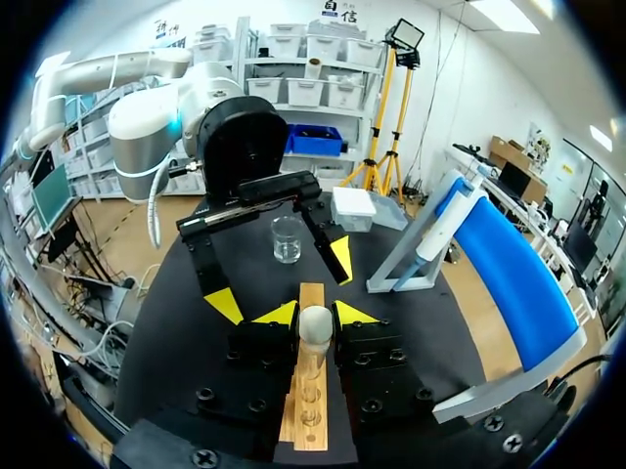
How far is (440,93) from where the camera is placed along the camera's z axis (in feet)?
5.70

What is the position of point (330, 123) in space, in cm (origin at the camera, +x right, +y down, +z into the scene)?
(14.1, -114.3, 204.7)

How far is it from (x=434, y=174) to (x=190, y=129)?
291.9 cm

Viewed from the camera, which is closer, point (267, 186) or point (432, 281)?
point (267, 186)

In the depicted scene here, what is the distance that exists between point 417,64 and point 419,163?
4.396 feet

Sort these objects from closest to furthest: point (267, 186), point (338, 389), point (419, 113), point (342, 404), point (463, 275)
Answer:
point (267, 186) → point (342, 404) → point (338, 389) → point (463, 275) → point (419, 113)

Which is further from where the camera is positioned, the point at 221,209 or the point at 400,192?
the point at 400,192

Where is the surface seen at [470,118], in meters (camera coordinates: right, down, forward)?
(2.054, -1.465, 1.888)

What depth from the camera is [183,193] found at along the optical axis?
73.97 inches

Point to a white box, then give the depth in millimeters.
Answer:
(352, 206), 531 millimeters

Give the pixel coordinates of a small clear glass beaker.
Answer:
[288,239]

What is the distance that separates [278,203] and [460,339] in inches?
16.82

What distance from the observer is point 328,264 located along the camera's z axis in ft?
0.60

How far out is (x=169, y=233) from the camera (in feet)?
4.98

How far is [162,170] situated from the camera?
0.20 m

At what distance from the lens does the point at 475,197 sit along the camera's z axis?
192mm

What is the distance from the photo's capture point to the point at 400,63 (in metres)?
1.36

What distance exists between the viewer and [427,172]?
7.918ft

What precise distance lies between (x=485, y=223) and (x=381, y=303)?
10.15 inches
